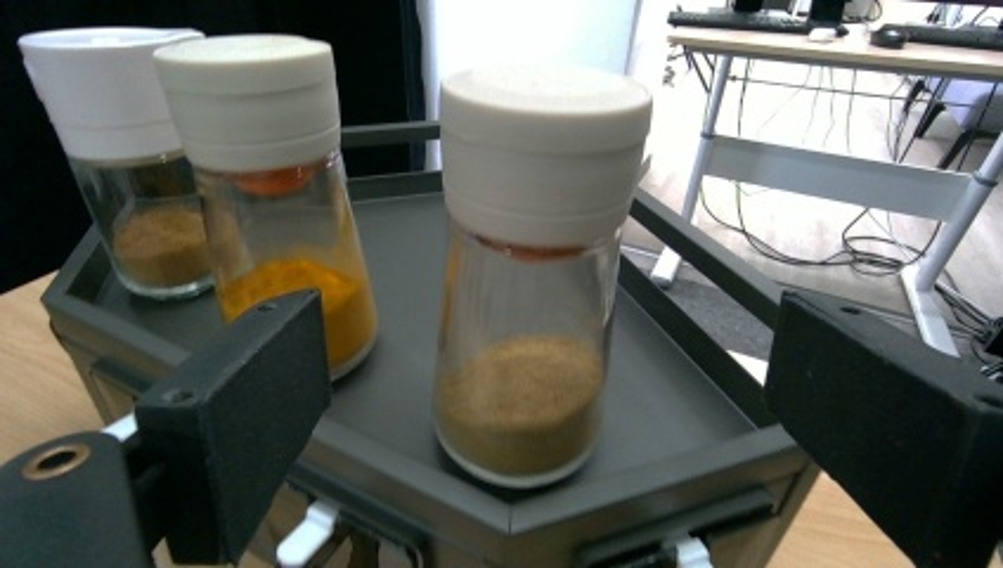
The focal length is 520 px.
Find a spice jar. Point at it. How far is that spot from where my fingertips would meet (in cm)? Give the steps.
Where the fingertips would meet: pixel (541, 313), depth ≈ 11.2 cm
Spice jar: pixel (249, 84), depth ≈ 15.8 cm
Forward = object depth - fingertip depth = 15.8 - 11.2 = 4.6 cm
Right of the fingertips ≈ -8.6 cm
Down from the fingertips ≈ -6.8 cm
Straight-line distance = sqrt(forward^2 + right^2 + down^2) = sqrt(4.6^2 + (-8.6)^2 + (-6.8)^2) = 11.9 cm
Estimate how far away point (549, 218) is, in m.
0.13
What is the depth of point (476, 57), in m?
1.69
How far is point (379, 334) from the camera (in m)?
0.26
